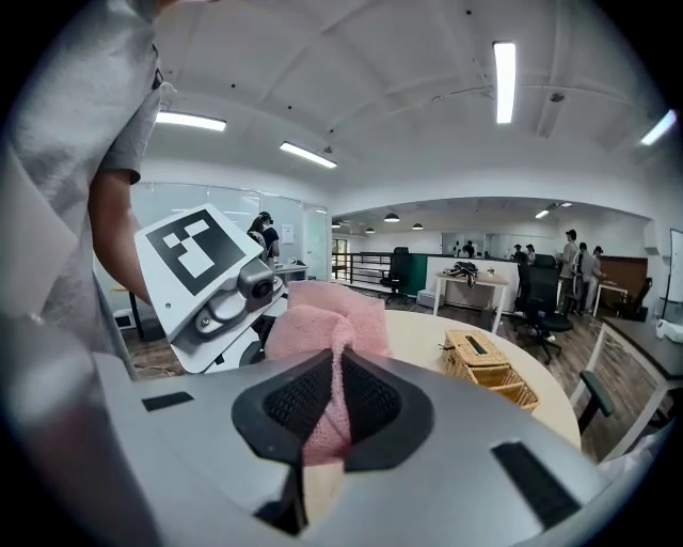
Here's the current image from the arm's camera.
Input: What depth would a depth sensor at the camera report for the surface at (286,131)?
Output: ~2.65 m
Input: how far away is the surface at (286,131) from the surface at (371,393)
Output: ~4.11 m
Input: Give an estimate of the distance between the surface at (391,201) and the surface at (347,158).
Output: ~1.67 m
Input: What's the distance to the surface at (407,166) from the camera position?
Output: ~3.06 m
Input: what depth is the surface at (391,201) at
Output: ~3.47 m
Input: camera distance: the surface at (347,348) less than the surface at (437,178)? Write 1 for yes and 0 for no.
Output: 1
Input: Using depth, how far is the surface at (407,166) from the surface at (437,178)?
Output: ~0.75 m
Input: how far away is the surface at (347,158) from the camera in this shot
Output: ~3.70 m
